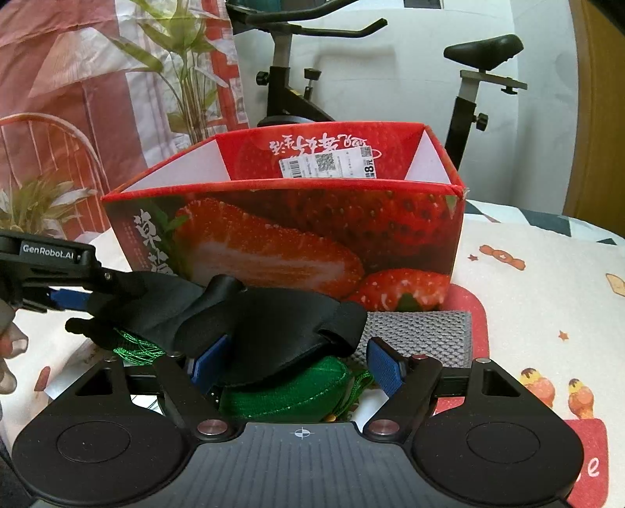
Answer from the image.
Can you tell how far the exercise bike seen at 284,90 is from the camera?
Close to 79.4 cm.

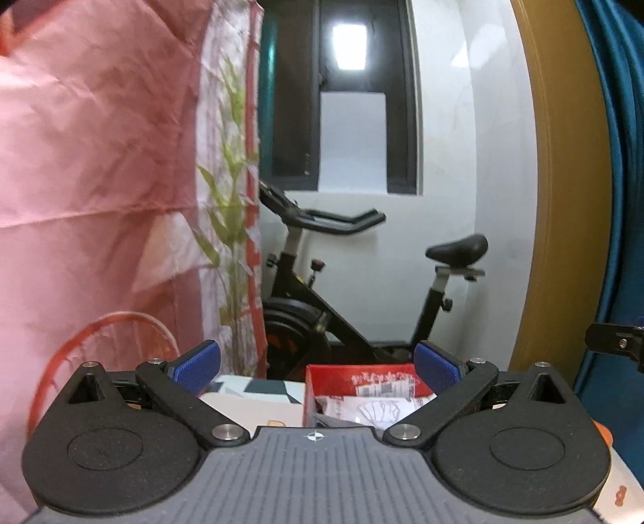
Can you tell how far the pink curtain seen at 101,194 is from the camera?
Close to 31.4 cm.

